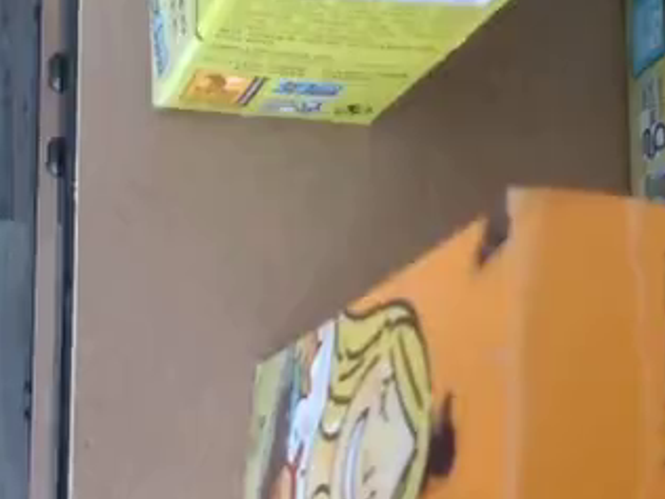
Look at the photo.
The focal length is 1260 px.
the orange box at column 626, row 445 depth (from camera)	0.12 metres
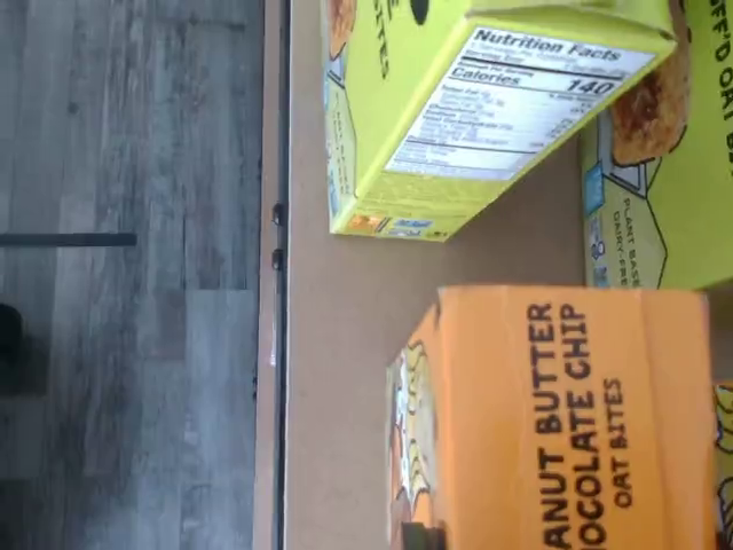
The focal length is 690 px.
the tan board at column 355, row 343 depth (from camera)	0.27 metres
